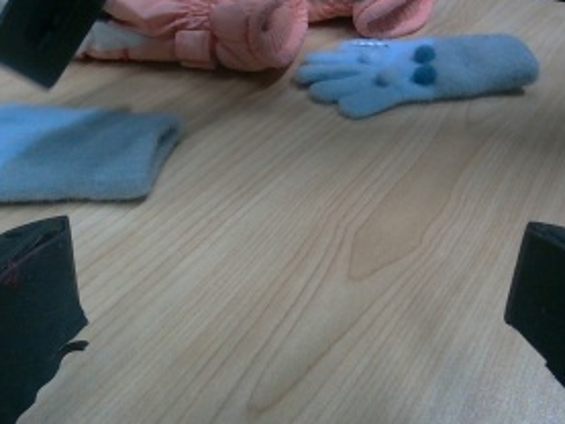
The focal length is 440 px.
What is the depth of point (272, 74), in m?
0.27
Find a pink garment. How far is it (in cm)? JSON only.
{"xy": [237, 29], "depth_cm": 23.3}
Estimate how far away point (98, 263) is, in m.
0.16
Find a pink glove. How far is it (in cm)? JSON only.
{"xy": [392, 13], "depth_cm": 30.3}
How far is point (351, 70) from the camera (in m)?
0.26
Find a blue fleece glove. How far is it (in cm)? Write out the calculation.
Position in the image: (376, 74)
Endpoints: (308, 87), (527, 47)
Size in pixels = √((527 − 308)² + (87 − 47)²) = 223 px
Real size ≈ 13.1 cm
Depth = focal length × real size ÷ size in pixels = 440 × 13.1 ÷ 223 = 25.8 cm
